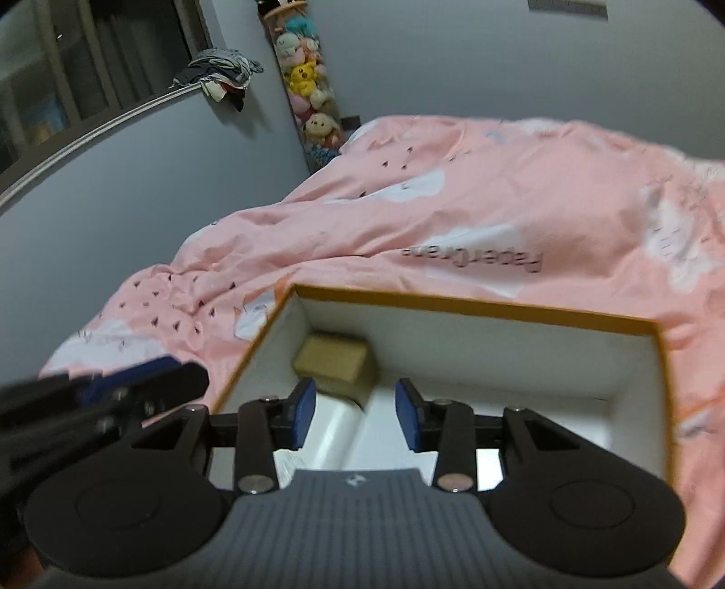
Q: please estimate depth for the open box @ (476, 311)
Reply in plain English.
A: The open box @ (476, 311) appears at a camera distance of 8.9 inches.
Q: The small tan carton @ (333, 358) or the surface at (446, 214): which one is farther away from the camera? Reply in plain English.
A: Of the small tan carton @ (333, 358) and the surface at (446, 214), the camera is farther from the surface at (446, 214).
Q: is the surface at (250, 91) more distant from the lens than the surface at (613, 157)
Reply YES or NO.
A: YES.
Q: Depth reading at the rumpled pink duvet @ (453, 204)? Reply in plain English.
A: The rumpled pink duvet @ (453, 204) appears at a camera distance of 17.0 inches.
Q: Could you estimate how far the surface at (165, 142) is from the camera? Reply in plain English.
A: Relative to the camera, the surface at (165, 142) sits at a depth of 44.7 inches.
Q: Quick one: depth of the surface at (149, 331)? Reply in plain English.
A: Seen from the camera, the surface at (149, 331) lies at a depth of 16.6 inches.
